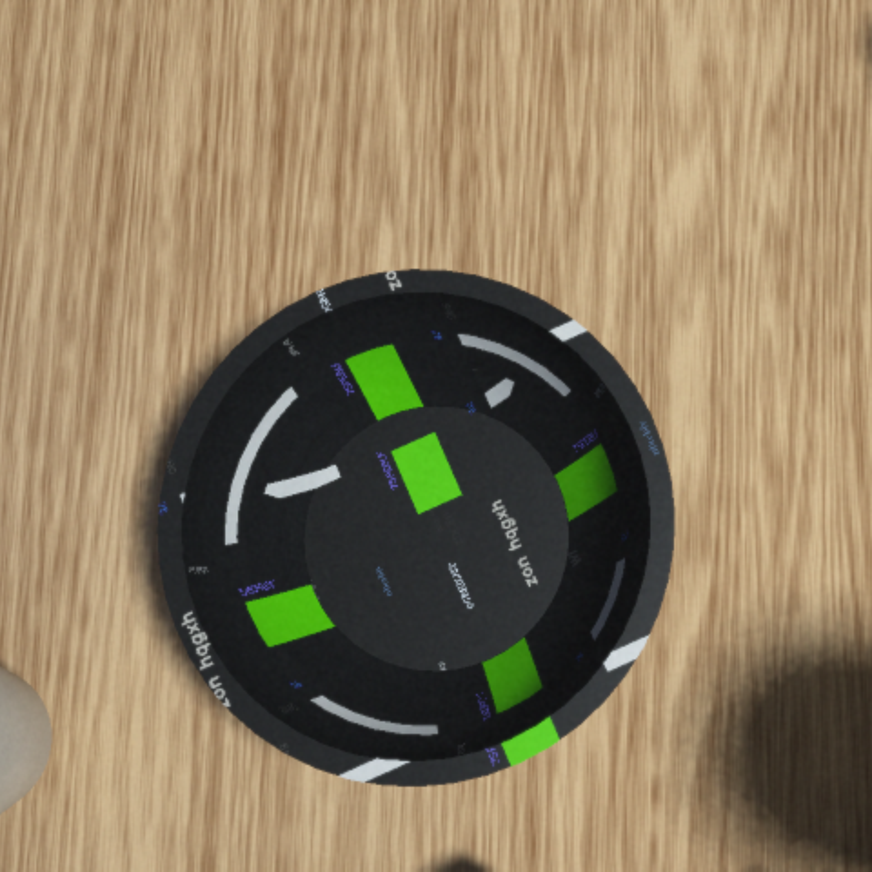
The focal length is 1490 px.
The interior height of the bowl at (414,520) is 0.034 m.
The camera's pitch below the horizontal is 78°.
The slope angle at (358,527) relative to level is 0°.
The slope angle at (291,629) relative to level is 54°.
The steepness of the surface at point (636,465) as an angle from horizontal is 75°.
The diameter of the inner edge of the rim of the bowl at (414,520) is 0.094 m.
